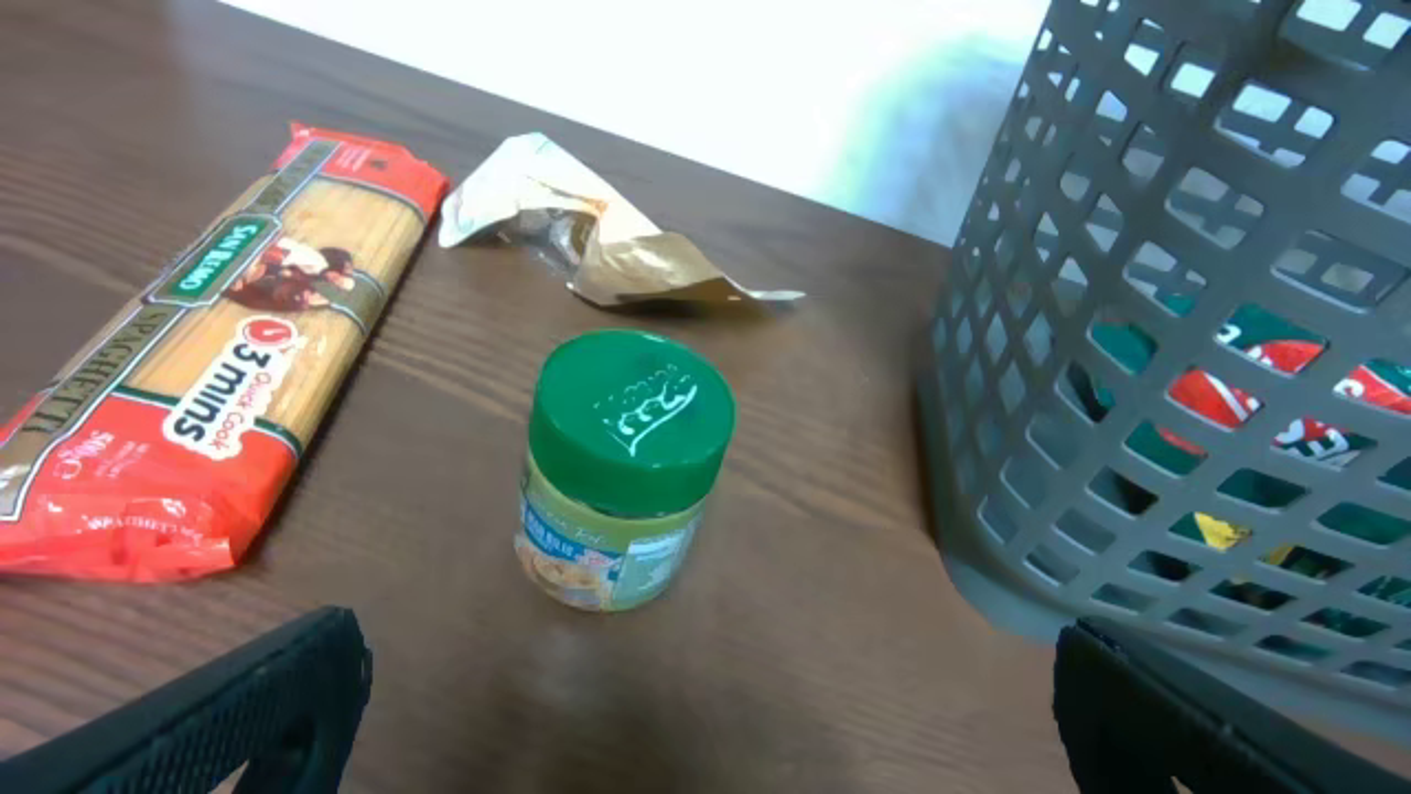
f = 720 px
[request] Which is nearer to bumping into the top border of the picture: the pale wrapper or the green-lidded jar?
[A] the green-lidded jar
[B] the pale wrapper
[reply] [B]
[request] A helper must lay a rope straight from the camera to one object. Which requires the longest rope, the pale wrapper or the green-lidded jar?
[A] the pale wrapper
[B] the green-lidded jar
[reply] [A]
[request] If one sentence says the long red pasta packet at x=155, y=442 is not left of centre and another says the long red pasta packet at x=155, y=442 is not right of centre, which sentence is wrong, the first or the second?
[A] the second
[B] the first
[reply] [B]
[request] A graduated filter darkens the photo progressively toward its top edge. Which of the pale wrapper or the long red pasta packet at x=155, y=442 gets darkened more?
[A] the pale wrapper
[B] the long red pasta packet
[reply] [A]
[request] Working right-to-left across the frame, which of the long red pasta packet at x=155, y=442 and the green-lidded jar gets handled last, the green-lidded jar or the long red pasta packet at x=155, y=442?
[A] the green-lidded jar
[B] the long red pasta packet
[reply] [B]
